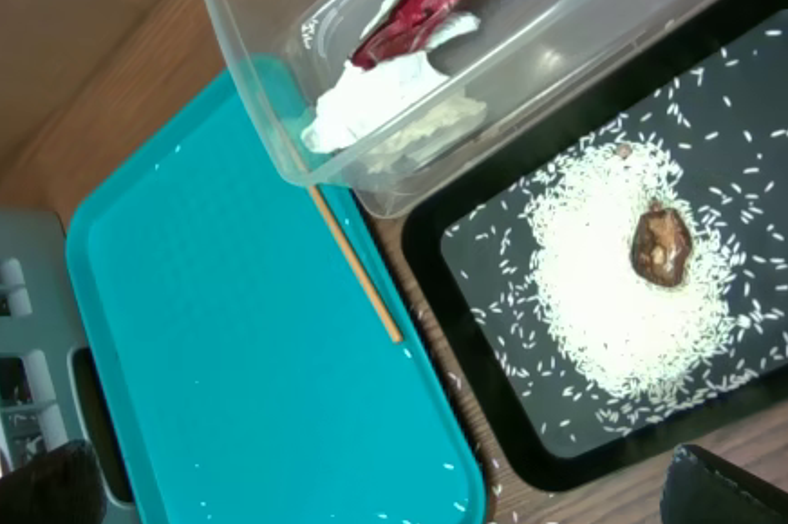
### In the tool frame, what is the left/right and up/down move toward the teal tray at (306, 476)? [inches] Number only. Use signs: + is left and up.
(2.2, -10.1)

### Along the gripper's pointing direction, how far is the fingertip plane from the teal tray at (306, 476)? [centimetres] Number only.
25.7

